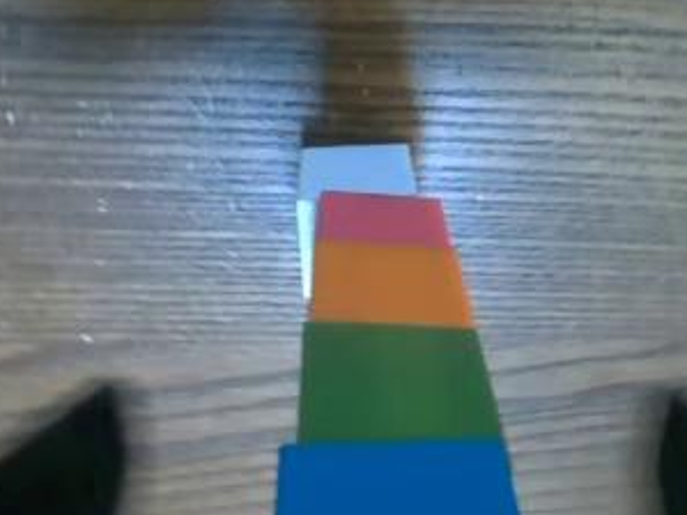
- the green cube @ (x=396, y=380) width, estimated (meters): 0.023
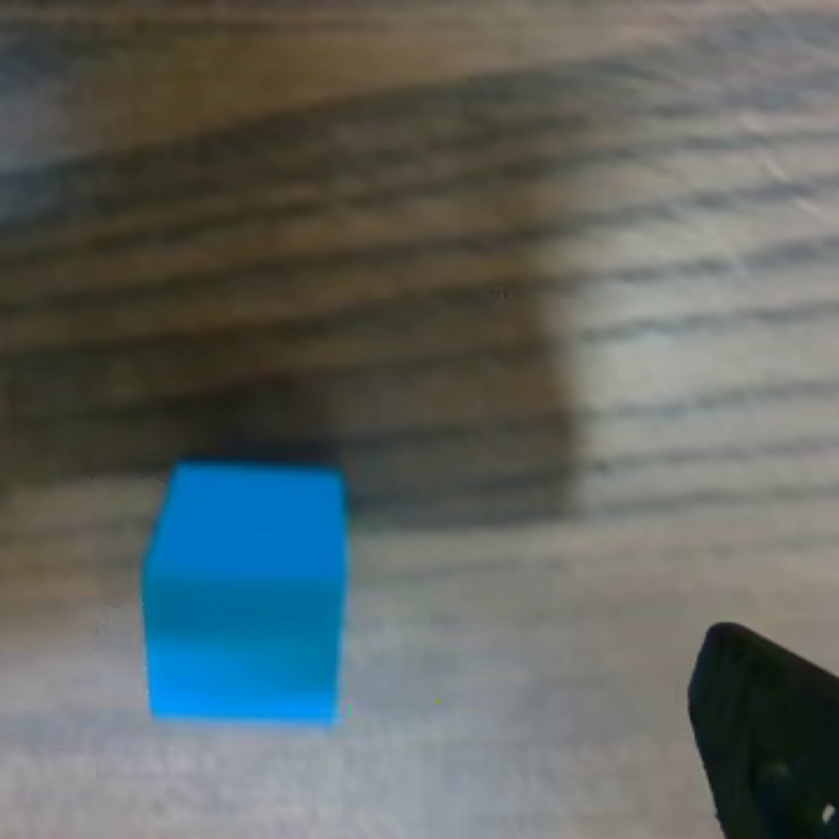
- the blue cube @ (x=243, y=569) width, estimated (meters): 0.025
